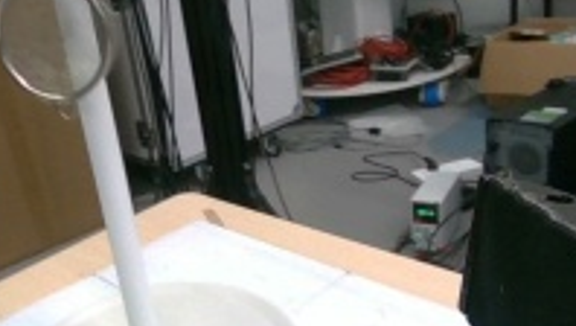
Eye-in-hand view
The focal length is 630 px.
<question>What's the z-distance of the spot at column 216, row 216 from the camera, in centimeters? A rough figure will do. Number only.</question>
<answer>71</answer>
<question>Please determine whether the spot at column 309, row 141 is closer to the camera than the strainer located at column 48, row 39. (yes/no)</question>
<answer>No</answer>
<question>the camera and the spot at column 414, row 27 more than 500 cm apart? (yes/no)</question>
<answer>No</answer>
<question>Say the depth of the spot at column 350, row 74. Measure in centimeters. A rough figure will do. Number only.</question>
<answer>316</answer>
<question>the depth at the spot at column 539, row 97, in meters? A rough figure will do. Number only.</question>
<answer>1.84</answer>
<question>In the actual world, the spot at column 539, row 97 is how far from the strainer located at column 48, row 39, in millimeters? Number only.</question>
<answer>1709</answer>
